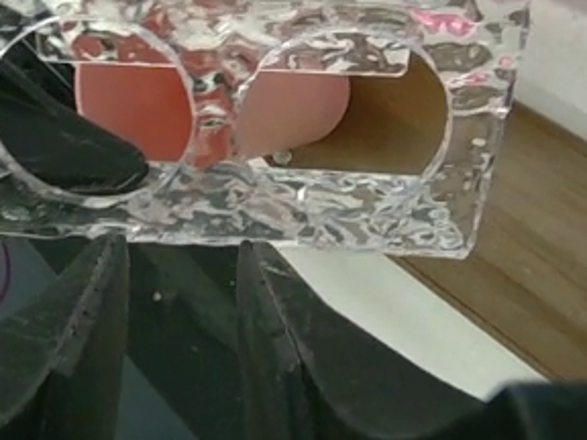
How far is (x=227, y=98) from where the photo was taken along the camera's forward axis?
0.466 ft

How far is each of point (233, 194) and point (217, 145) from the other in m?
0.011

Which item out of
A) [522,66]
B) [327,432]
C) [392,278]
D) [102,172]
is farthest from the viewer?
[392,278]

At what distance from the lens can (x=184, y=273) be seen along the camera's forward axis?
21.14 inches

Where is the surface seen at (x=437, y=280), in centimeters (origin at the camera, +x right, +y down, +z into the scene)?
(7.1, 2.9, 42.0)

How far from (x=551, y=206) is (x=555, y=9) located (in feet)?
0.315

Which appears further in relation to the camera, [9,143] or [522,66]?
[522,66]

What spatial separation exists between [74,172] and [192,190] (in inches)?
0.96

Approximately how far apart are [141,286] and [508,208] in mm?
268

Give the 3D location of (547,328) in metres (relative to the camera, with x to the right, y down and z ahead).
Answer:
(0.116, 0.049, 0.393)

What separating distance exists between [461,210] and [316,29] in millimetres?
46

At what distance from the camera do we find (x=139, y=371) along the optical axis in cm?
56.8

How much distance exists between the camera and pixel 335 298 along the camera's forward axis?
480 mm

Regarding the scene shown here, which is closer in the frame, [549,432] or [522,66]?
[549,432]

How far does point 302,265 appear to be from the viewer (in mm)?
489

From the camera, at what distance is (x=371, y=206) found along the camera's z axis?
0.518 ft

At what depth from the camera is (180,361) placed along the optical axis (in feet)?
1.793

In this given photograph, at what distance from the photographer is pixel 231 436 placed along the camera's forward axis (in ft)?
1.736

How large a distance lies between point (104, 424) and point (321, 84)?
0.300 m

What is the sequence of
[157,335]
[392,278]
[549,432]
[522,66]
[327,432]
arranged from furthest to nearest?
[157,335] > [392,278] > [522,66] > [327,432] > [549,432]

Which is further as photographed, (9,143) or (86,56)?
(9,143)

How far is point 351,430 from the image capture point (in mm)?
57

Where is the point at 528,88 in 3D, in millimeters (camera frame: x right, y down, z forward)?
(115, -65, 406)
